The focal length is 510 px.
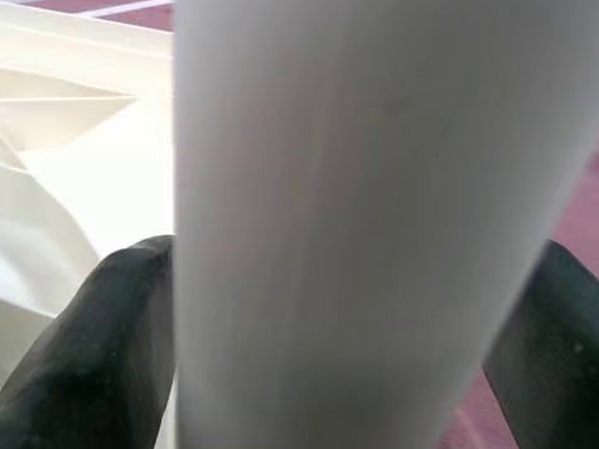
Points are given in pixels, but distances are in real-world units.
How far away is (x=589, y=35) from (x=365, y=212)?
25 millimetres

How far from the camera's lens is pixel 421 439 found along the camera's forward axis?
71 mm

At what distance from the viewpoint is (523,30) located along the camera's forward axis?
42 millimetres

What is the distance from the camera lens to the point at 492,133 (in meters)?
0.048

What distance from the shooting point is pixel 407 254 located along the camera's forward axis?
5.7cm

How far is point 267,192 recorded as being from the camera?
0.052 meters

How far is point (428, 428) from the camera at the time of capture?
0.231 ft

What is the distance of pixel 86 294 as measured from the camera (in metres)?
0.068

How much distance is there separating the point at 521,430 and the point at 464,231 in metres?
0.041

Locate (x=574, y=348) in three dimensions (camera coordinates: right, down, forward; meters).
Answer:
(0.034, 0.015, 0.064)

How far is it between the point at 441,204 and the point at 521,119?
0.44 inches

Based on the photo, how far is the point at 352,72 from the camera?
0.141 feet

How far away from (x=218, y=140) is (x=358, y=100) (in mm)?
17

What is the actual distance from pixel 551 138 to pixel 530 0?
0.054 ft

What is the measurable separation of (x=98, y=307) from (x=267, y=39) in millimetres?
41

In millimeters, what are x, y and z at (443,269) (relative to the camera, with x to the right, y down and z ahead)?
(17, 5, 59)

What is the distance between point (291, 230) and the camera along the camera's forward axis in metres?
0.054

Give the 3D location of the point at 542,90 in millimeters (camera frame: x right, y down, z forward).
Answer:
(22, -12, 46)
